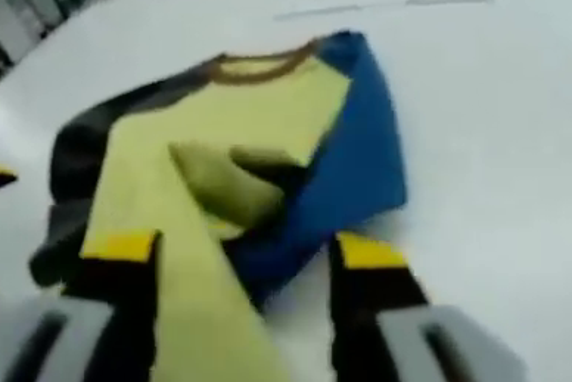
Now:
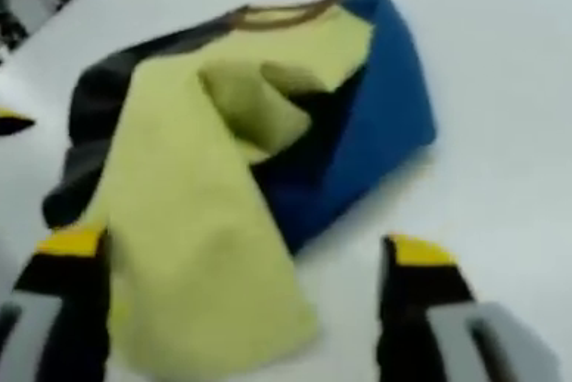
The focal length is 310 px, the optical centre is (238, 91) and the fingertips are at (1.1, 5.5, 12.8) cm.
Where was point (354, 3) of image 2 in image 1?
[332, 54]
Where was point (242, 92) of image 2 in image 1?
[212, 172]
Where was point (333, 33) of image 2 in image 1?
[310, 87]
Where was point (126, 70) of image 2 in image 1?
[103, 126]
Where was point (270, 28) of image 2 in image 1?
[246, 82]
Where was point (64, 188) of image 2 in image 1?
[49, 246]
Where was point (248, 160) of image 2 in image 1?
[219, 235]
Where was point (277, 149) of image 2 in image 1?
[249, 224]
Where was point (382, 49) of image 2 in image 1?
[357, 106]
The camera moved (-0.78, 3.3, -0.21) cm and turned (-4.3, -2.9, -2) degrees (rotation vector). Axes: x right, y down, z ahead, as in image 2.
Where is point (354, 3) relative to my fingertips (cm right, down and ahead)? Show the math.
In image 1: (332, 54)
Lens distortion: too large to triangulate
Depth by eye ~ 27.5 cm
Right of the camera ~ 11.2 cm
Down from the camera ~ -8.5 cm
From the fingertips = (right, down, depth) - fingertips = (11.2, -8.5, 27.5) - (1.1, 5.5, 12.8) = (10.1, -14.0, 14.7) cm
Is that point where the fingertips would close? no
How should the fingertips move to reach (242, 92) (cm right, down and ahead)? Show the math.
In image 1: (212, 172)
Lens distortion: small
Without the rotation = (212, 172) rotated by (4.3, 2.9, 2) degrees = (226, 147)
Parallax in y = 147 - 92 = 55 px
Pixels from centre = 147 - 91 = 56 px
Depth = (focal length * move down - pixels from centre * move ahead) / parallax = (310 * 3.3 - 56 * (-0.21)) / 55 = (1023 - (-11.76)) / 55 = 1034.76 / 55 = 18.8 cm
Right of the camera = (x - centre x) * depth / focal length = (242 - 238) * 18.8 / 310 = 0.2 cm
Down from the camera = (y - centre y) * depth / focal length = (92 - 91) * 18.8 / 310 = 0.1 cm
From the fingertips = (right, down, depth) - fingertips = (0.2, 0.1, 18.8) - (1.1, 5.5, 12.8) = (-0.9, -5.4, 6.0) cm
Is that point where the fingertips would close? no
